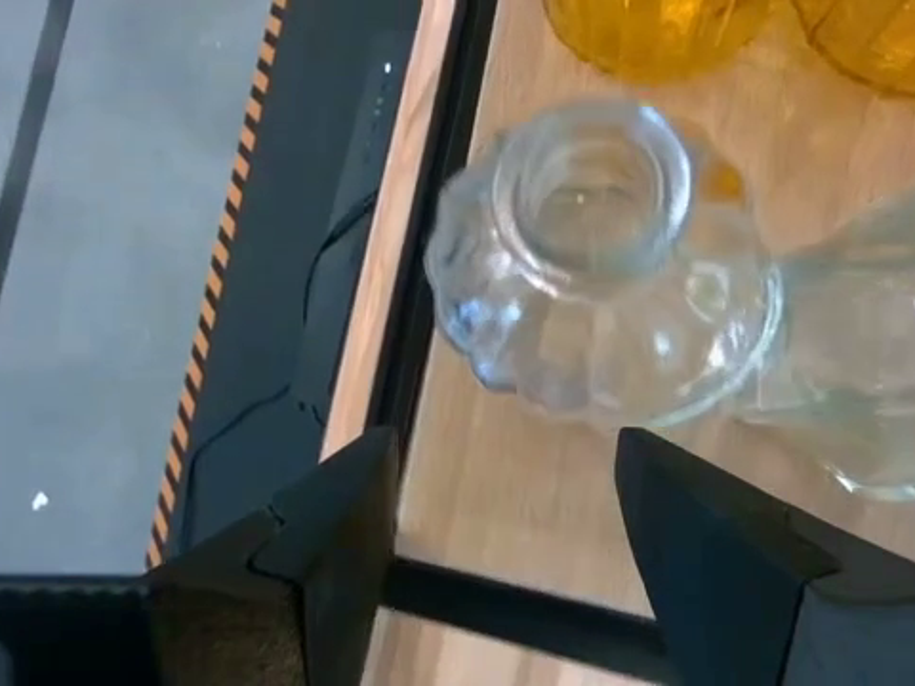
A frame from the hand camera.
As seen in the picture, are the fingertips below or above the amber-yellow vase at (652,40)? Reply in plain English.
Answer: The fingertips appear below the amber-yellow vase at (652,40) in the picture.
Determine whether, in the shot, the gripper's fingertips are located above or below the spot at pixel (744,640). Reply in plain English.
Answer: In the shot, the gripper's fingertips are above the spot at pixel (744,640).
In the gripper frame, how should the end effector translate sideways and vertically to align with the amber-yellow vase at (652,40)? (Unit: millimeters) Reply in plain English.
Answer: To center the amber-yellow vase at (652,40) on the tool axis, the gripper moves 36 mm to the right and 74 mm up.
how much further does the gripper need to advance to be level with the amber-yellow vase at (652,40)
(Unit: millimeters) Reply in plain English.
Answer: The approach-axis offset between the TCP and the amber-yellow vase at (652,40) is 67 mm.
